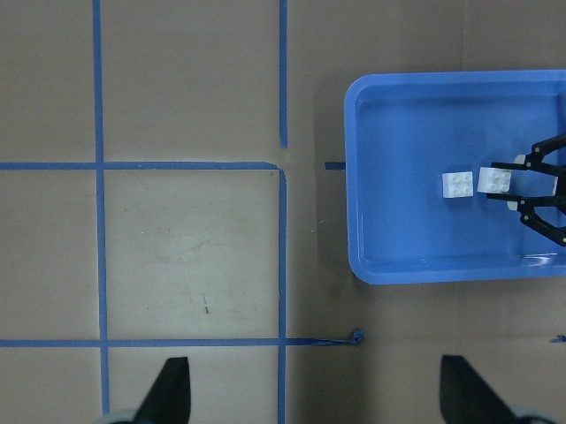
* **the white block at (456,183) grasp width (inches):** 1.5
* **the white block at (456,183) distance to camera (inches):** 20.8
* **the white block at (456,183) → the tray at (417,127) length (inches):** 3.5
